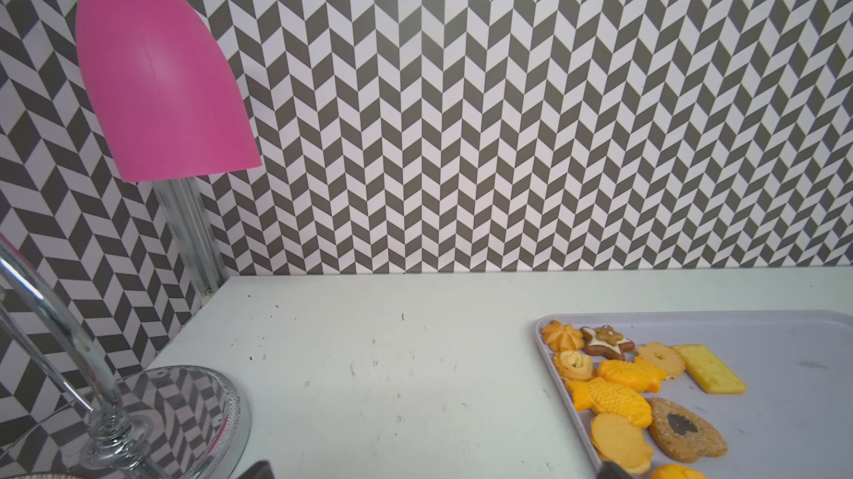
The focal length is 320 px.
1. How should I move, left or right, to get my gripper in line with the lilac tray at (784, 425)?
Right, judging by the image.
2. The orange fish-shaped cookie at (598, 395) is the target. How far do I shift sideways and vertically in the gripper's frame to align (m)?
Shift 0.158 meters right and 0.117 meters down.
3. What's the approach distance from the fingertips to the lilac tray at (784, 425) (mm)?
Roughly 125 millimeters.
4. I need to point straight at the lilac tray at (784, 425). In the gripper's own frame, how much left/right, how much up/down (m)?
Move 0.304 meters right and 0.127 meters down.
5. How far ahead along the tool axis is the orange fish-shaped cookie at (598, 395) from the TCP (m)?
About 0.148 meters.
